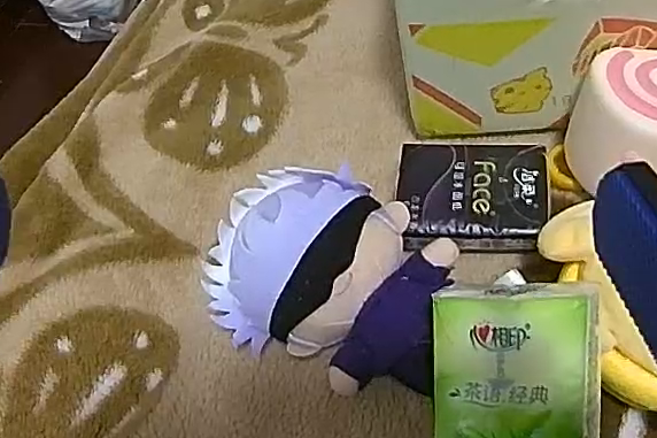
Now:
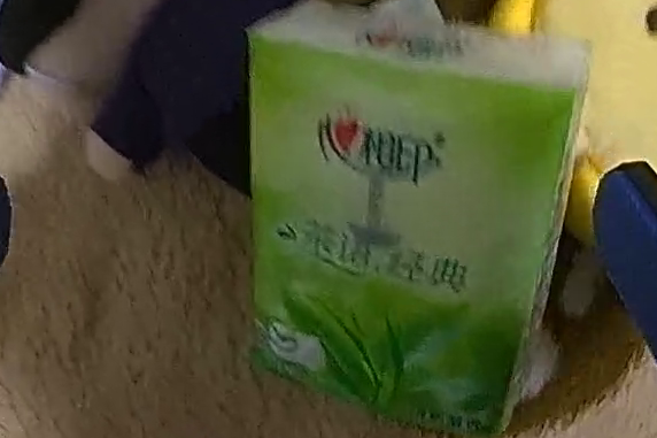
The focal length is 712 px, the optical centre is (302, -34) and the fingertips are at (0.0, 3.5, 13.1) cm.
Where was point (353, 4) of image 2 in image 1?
[479, 285]
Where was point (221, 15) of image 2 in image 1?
[409, 294]
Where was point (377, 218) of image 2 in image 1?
[501, 373]
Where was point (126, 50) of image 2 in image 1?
[353, 319]
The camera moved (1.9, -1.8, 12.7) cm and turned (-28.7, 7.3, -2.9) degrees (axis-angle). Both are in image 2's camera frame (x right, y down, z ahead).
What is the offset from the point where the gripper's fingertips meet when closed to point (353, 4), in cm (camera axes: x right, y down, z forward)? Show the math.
In image 1: (479, 285)
Lens distortion: too large to triangulate
Depth by eye: about 17.1 cm
Right of the camera = (x - centre x) * depth / focal length = (353 - 302) * 17.1 / 712 = 1.2 cm
Down from the camera = (y - centre y) * depth / focal length = (4 - (-34)) * 17.1 / 712 = 0.9 cm
From the fingertips = (right, down, depth) - fingertips = (1.2, 0.9, 17.1) - (0.0, 3.5, 13.1) = (1.2, -2.6, 4.0) cm
Would the fingertips close on that exact spot? no
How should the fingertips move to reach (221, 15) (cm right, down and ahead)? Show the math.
In image 1: (409, 294)
Lens distortion: too large to triangulate
Depth by eye: about 14.0 cm
Right of the camera = (x - centre x) * depth / focal length = (221 - 302) * 14.0 / 712 = -1.6 cm
Down from the camera = (y - centre y) * depth / focal length = (15 - (-34)) * 14.0 / 712 = 1.0 cm
From the fingertips = (right, down, depth) - fingertips = (-1.6, 1.0, 14.0) - (0.0, 3.5, 13.1) = (-1.6, -2.5, 0.9) cm
Would the fingertips close on that exact spot? no
